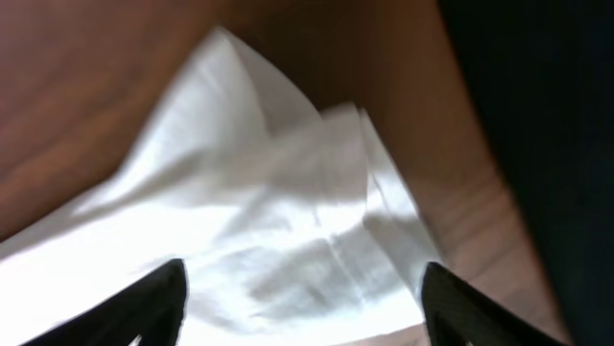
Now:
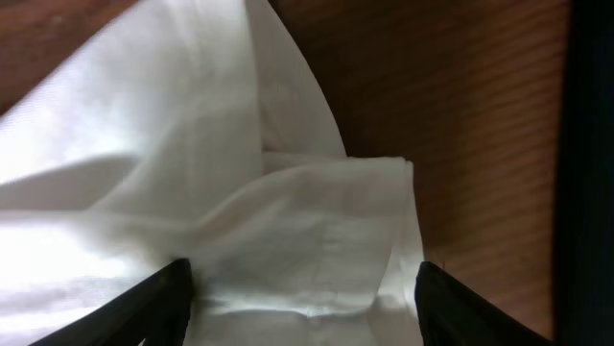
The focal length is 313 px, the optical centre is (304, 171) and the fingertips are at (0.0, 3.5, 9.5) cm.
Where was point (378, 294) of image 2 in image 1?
[367, 207]
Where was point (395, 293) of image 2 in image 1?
[381, 205]
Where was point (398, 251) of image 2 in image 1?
[372, 168]
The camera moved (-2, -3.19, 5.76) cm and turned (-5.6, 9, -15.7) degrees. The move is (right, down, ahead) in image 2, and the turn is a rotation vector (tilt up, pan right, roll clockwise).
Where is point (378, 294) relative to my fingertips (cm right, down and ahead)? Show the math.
Match in image 1: (367, 207)
Lens distortion: small
With the camera's turn undone = (367, 207) rotated by (5.6, -9, 15.7) degrees = (310, 185)
Shift in y = 185 − 294 = -109 px
Pixels from centre = 185 − 171 = 14 px
Depth = (focal length × move down − pixels from centre × move ahead) / shift = (313 × (-3.19) − 14 × 5.76) / (-109) = (-998.47 − 80.64) / (-109) = -1079.11 / (-109) = 9.9 cm
Right of the camera = (x − centre x) × depth / focal length = (378 − 304) × 9.9 / 313 = 2.3 cm
Down from the camera = (y − centre y) × depth / focal length = (294 − 171) × 9.9 / 313 = 3.9 cm
Offset = (right, down, depth) − fingertips = (2.3, 3.9, 9.9) − (0.0, 3.5, 9.5) = (2.3, 0.4, 0.4) cm
Between the fingers? maybe
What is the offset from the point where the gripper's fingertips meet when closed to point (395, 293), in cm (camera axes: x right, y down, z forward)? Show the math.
Match in image 1: (381, 205)
Lens distortion: small
With the camera's turn undone = (381, 205) rotated by (5.6, -9, 15.7) degrees = (323, 186)
Shift in y = 186 − 293 = -107 px
Pixels from centre = 186 − 171 = 15 px
Depth = (focal length × move down − pixels from centre × move ahead) / shift = (313 × (-3.19) − 15 × 5.76) / (-107) = (-998.47 − 86.4) / (-107) = -1084.87 / (-107) = 10.1 cm
Right of the camera = (x − centre x) × depth / focal length = (395 − 304) × 10.1 / 313 = 2.9 cm
Down from the camera = (y − centre y) × depth / focal length = (293 − 171) × 10.1 / 313 = 3.9 cm
Offset = (right, down, depth) − fingertips = (2.9, 3.9, 10.1) − (0.0, 3.5, 9.5) = (2.9, 0.4, 0.6) cm
Between the fingers? maybe
